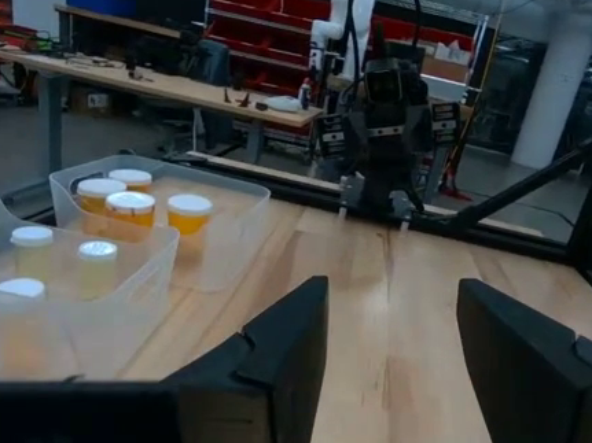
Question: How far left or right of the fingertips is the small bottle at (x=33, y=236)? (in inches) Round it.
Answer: 10 to the left

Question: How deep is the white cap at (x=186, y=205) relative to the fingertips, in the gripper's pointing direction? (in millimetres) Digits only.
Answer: 346

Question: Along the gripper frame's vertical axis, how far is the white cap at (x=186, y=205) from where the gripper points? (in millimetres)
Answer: 83 down

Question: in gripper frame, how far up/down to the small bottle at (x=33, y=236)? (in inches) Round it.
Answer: 3 down

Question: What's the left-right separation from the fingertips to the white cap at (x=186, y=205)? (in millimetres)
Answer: 192 to the left

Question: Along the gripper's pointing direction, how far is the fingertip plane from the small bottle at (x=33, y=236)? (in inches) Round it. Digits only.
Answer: 9

